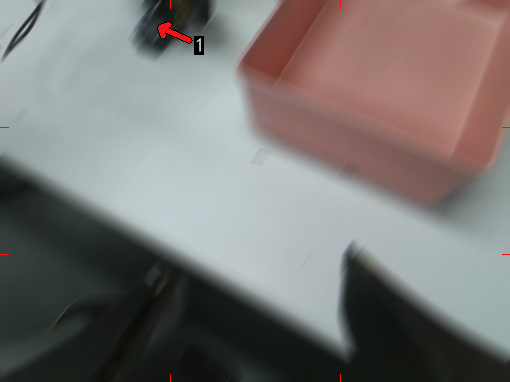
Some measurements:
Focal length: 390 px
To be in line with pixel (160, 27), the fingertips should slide 0.12 m to the left.
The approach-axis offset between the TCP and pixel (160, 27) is 0.42 m.
